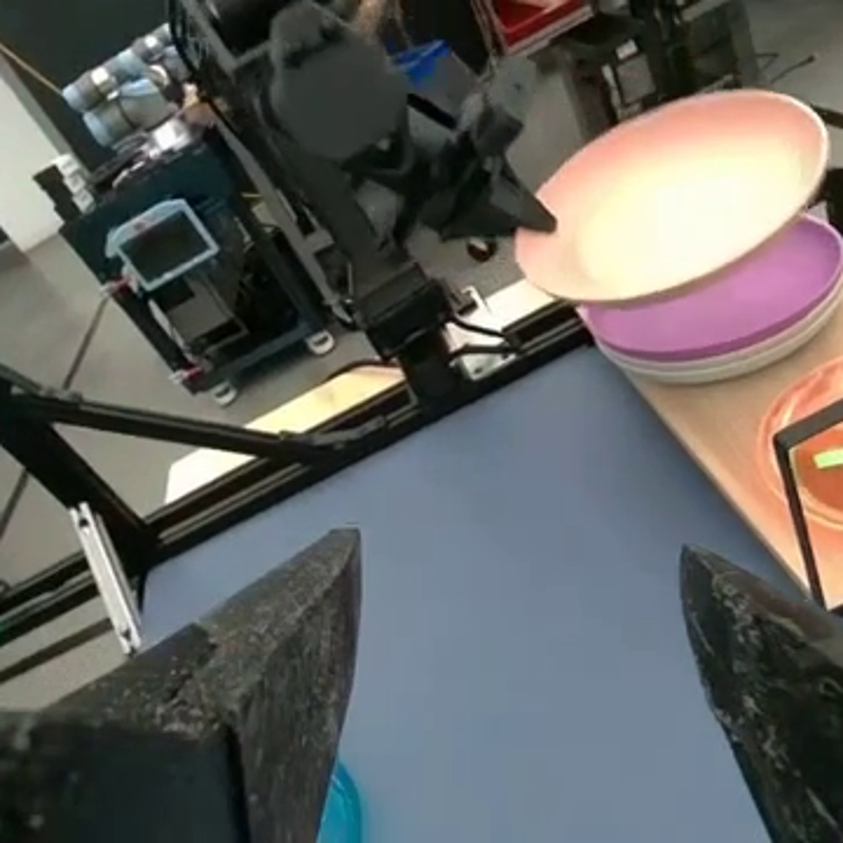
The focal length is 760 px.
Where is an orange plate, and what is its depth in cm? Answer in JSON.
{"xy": [691, 183], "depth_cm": 51.1}
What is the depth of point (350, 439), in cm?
76.4
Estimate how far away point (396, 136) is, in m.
0.461
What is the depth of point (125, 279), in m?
2.559
